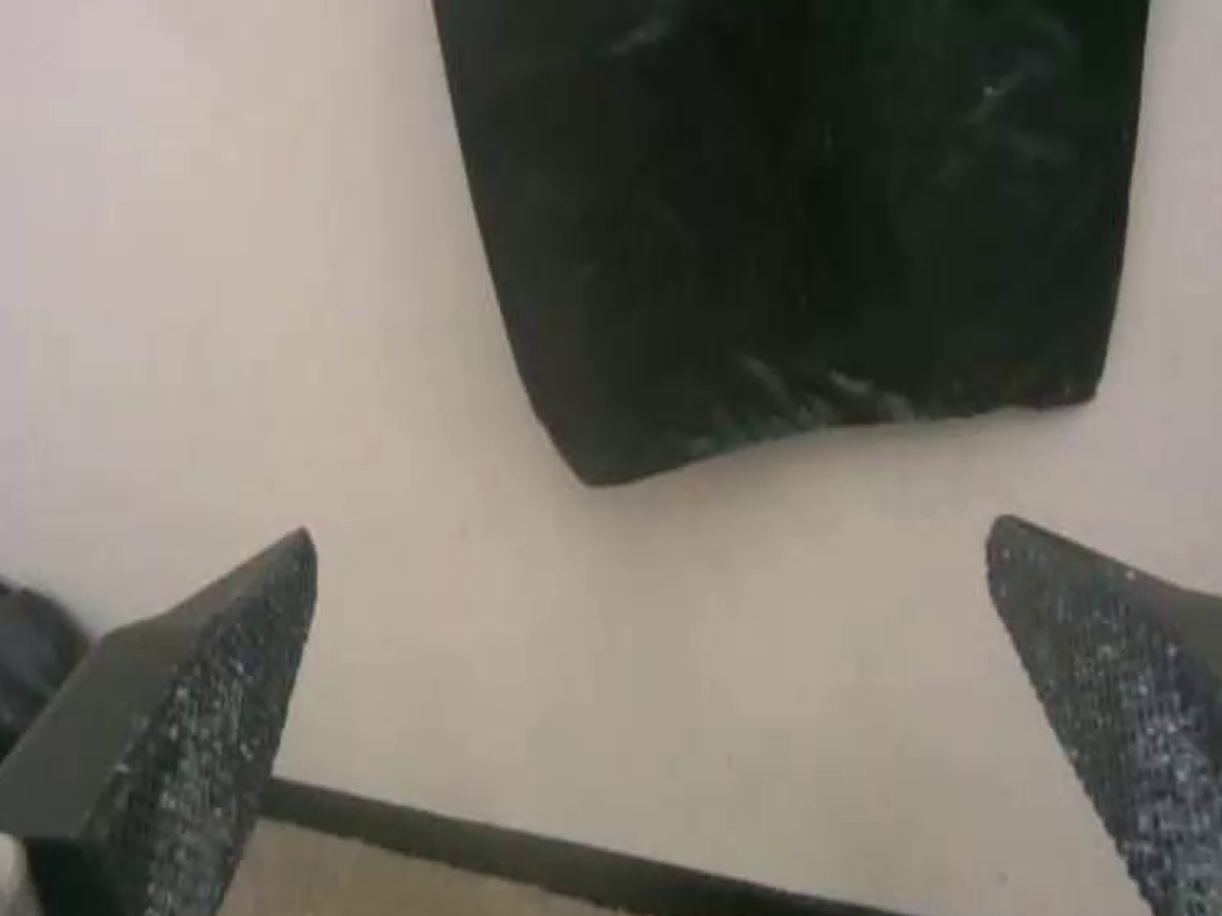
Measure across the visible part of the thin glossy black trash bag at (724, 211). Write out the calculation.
Actual span ≈ 30.3 cm
Edges: (477, 211), (1127, 211)
Span in pixels = 1127 - 477 = 650 px
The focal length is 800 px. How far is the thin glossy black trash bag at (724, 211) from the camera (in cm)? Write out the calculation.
Distance from the camera = focal length * actual span / span in pixels = 800 * 30.3 / 650 = 37.3 cm
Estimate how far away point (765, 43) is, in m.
0.348
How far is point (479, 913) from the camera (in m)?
0.786
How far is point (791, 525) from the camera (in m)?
0.513
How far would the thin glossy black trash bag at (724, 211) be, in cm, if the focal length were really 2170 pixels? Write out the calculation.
Distance from the camera = focal length * actual span / span in pixels = 2170 * 30.3 / 650 = 101.2 cm
